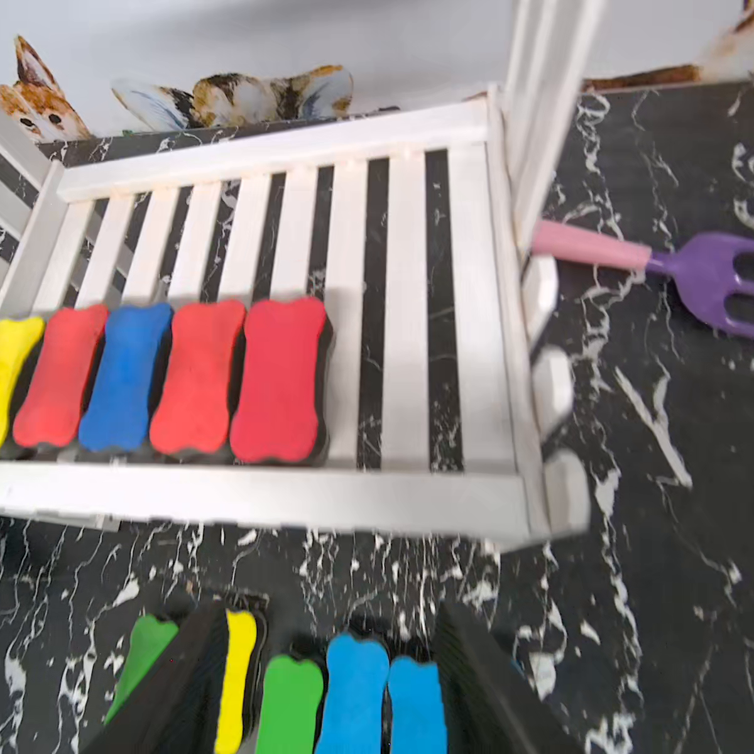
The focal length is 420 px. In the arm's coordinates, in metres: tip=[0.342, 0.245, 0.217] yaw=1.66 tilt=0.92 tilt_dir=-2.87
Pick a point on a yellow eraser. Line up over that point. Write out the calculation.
Yellow eraser: at (13, 336)
Where the gripper would land: (403, 606)
Offset right in the picture ≈ -0.191 m
Offset up in the picture ≈ 0.121 m
Picture right, in the arm's axes = (cos(yaw), sin(yaw)) = (cos(1.66), sin(1.66)) = (-0.089, 0.996)
Picture up, in the arm's axes = (-sin(yaw), cos(yaw)) = (-0.996, -0.089)
Move = offset right * picture right + offset up * picture up = -0.191 * (-0.089, 0.996) + 0.121 * (-0.996, -0.089) = (-0.104, -0.201) m
Target = tip + move = (0.342, 0.245) + (-0.104, -0.201) = (0.238, 0.044) m
Distance to move = sqrt((-0.104)^2 + (-0.201)^2) = 0.226 m
Lined up to begin with (within 0.02 m)? 0.226 >= 0.02, so no
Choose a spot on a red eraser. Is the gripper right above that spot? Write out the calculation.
Red eraser: at (277, 430)
Where the gripper would land: (403, 606)
Offset right in the picture ≈ -0.036 m
Offset up in the picture ≈ 0.064 m
Picture right, in the arm's axes = (cos(yaw), sin(yaw)) = (cos(1.66), sin(1.66)) = (-0.089, 0.996)
Picture up, in the arm's axes = (-sin(yaw), cos(yaw)) = (-0.996, -0.089)
Move = offset right * picture right + offset up * picture up = -0.036 * (-0.089, 0.996) + 0.064 * (-0.996, -0.089) = (-0.061, -0.042) m
Target = tip + move = (0.342, 0.245) + (-0.061, -0.042) = (0.281, 0.203) m
Distance to move = sqrt((-0.061)^2 + (-0.042)^2) = 0.074 m
Lined up (within 0.02 m)? 0.074 >= 0.02, so no
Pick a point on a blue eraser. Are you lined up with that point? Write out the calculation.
Blue eraser: at (114, 425)
Where the gripper would land: (403, 606)
Offset right in the picture ≈ -0.115 m
Offset up in the picture ≈ 0.070 m
Picture right, in the arm's axes = (cos(yaw), sin(yaw)) = (cos(1.66), sin(1.66)) = (-0.089, 0.996)
Picture up, in the arm's axes = (-sin(yaw), cos(yaw)) = (-0.996, -0.089)
Move = offset right * picture right + offset up * picture up = -0.115 * (-0.089, 0.996) + 0.070 * (-0.996, -0.089) = (-0.059, -0.121) m
Target = tip + move = (0.342, 0.245) + (-0.059, -0.121) = (0.283, 0.124) m
Distance to move = sqrt((-0.059)^2 + (-0.121)^2) = 0.135 m
Lined up (within 0.02 m)? 0.135 >= 0.02, so no
